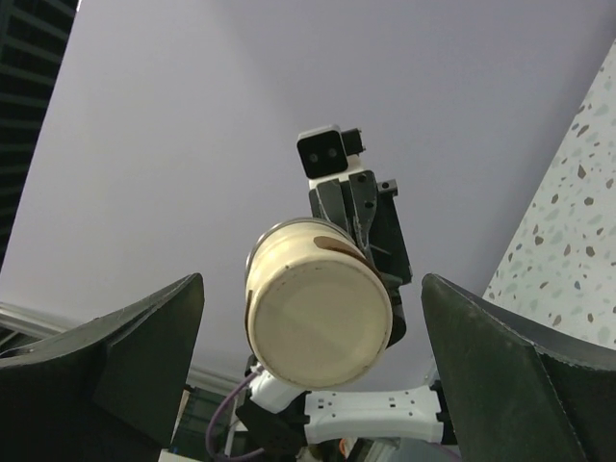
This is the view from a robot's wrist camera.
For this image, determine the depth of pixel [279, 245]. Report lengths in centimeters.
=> 18.7 cm.
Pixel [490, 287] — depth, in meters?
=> 0.775 m.
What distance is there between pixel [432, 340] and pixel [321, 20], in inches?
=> 27.4 in.
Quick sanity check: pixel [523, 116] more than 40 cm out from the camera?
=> Yes.
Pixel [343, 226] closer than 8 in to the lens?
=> No.
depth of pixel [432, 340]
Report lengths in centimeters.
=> 13.7 cm.
